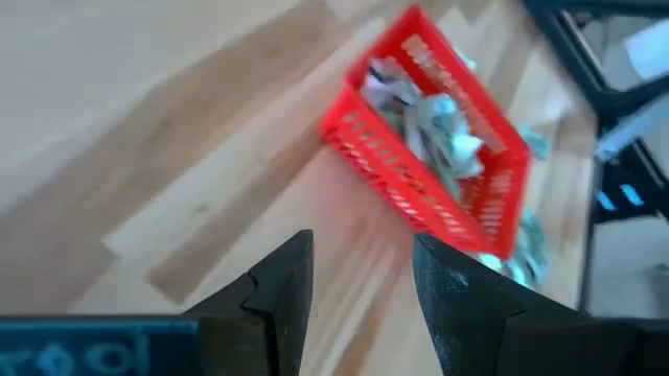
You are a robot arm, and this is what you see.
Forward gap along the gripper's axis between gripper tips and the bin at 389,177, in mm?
109 mm
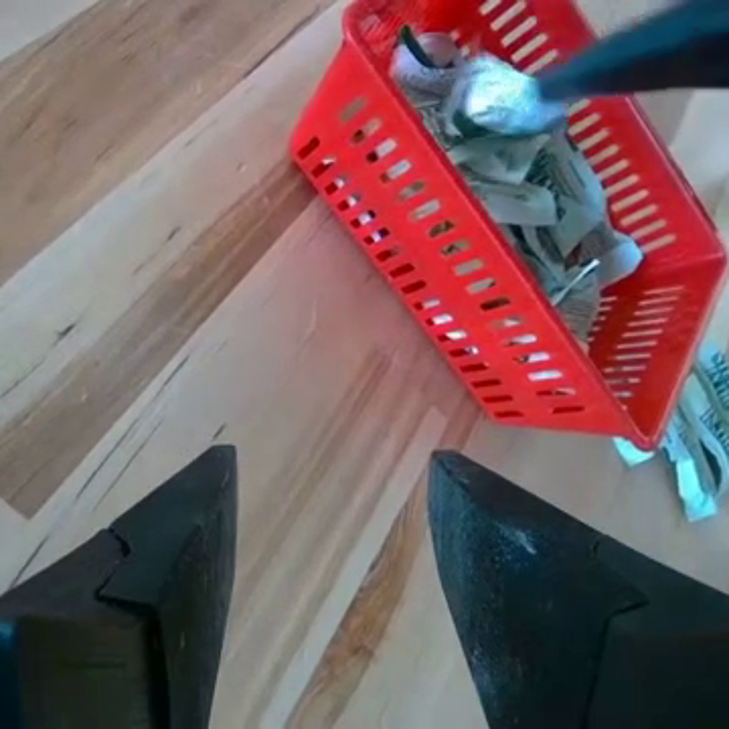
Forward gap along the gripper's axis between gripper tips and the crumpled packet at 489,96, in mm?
124 mm
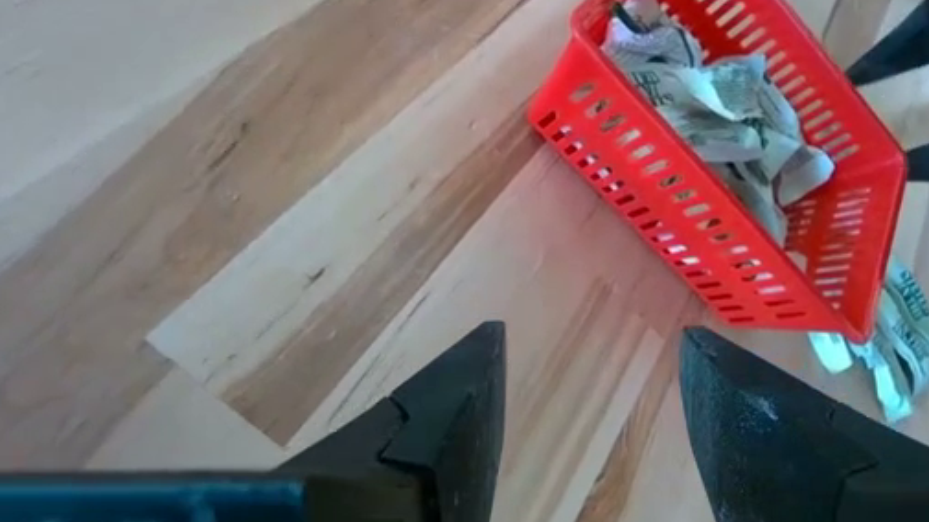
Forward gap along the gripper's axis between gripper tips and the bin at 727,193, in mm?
87 mm
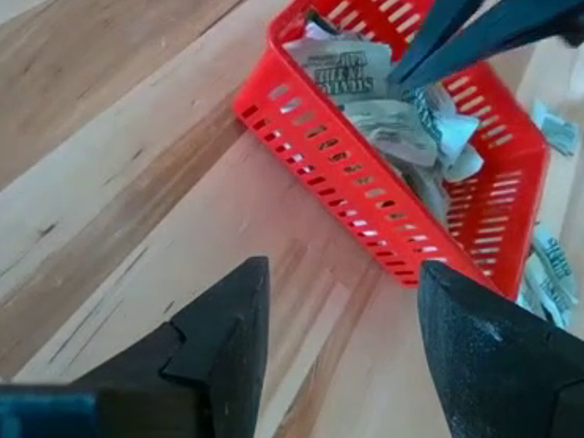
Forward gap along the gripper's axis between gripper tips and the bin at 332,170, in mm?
108 mm
